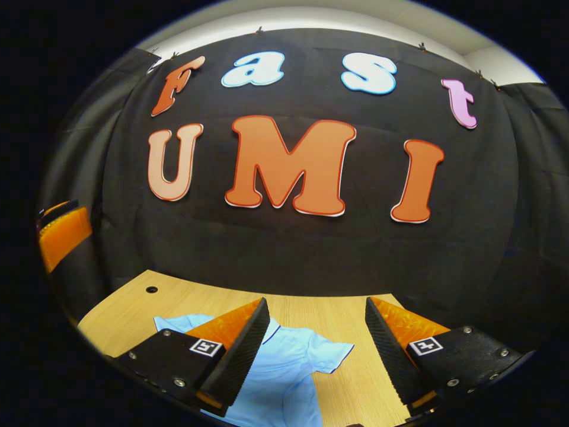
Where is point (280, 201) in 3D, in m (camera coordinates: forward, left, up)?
(0.525, 0.013, 0.036)

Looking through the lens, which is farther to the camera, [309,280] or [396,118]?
[309,280]

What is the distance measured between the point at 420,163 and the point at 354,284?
50.8cm

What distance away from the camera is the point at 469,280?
395 mm

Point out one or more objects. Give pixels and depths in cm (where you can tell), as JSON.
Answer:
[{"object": "wooden table", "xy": [343, 311], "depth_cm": 51.2}, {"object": "shirt", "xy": [290, 370]}]

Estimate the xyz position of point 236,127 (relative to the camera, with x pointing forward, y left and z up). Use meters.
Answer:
(0.489, 0.147, 0.281)

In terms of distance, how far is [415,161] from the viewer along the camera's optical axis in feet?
1.463

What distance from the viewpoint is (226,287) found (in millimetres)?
637

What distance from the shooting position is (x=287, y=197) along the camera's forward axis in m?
0.520

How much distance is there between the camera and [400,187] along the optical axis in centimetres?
47.5

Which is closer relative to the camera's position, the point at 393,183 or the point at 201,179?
the point at 393,183

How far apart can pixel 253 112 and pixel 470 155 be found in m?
0.760

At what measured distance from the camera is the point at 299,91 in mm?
449

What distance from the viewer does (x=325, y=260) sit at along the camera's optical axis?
566 millimetres

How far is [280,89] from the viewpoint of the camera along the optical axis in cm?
45.3

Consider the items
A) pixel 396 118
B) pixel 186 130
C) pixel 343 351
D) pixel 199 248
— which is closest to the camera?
pixel 343 351

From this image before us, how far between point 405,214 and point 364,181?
0.181 metres

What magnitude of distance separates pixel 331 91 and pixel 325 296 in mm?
765
